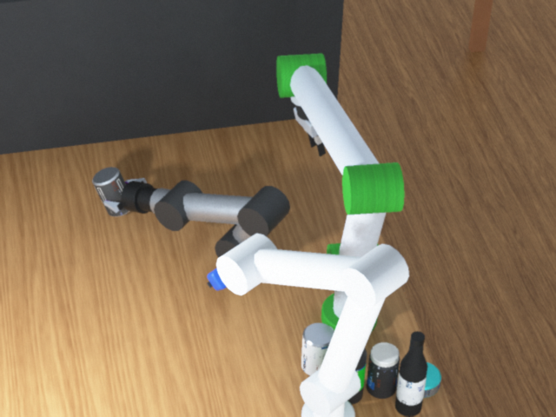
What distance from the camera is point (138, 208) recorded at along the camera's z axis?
3.328 meters

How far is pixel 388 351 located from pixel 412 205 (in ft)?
6.411

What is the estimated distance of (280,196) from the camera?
3.124 metres

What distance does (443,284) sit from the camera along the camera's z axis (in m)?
4.589

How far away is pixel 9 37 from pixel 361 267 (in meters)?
1.316

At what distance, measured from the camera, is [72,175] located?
11.744ft

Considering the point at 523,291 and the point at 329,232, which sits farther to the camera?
the point at 523,291

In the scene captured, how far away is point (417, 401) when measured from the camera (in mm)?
2966

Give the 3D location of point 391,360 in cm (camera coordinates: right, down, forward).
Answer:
(24.9, 33.3, 295.6)

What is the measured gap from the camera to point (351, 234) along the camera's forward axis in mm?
2902

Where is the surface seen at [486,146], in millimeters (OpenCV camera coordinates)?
(795, -237, 5147)

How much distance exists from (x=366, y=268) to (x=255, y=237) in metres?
0.285

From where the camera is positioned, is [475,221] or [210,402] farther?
[475,221]

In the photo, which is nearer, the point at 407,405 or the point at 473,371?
the point at 407,405

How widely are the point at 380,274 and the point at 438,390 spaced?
0.612 m

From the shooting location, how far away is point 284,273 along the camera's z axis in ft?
8.665

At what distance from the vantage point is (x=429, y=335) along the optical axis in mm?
4412
